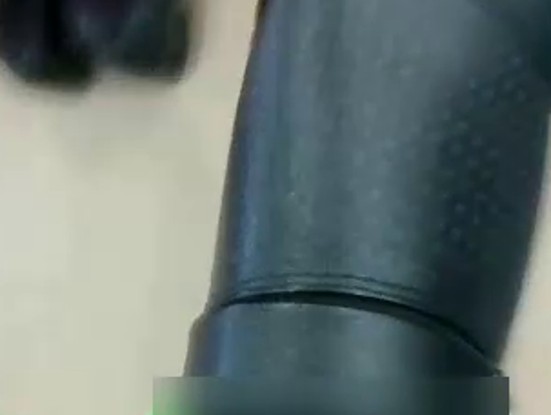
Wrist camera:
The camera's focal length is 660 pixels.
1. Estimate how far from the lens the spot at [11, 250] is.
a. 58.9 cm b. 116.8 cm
a. 58.9 cm
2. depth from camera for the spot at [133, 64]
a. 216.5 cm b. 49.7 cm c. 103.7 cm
b. 49.7 cm
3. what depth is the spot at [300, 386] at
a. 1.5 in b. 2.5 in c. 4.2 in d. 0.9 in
c. 4.2 in
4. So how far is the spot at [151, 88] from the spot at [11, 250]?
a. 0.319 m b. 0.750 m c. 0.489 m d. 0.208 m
d. 0.208 m
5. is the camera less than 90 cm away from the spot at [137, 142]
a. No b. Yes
b. Yes
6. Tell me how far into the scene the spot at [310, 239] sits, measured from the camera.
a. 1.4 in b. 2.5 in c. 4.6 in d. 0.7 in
c. 4.6 in
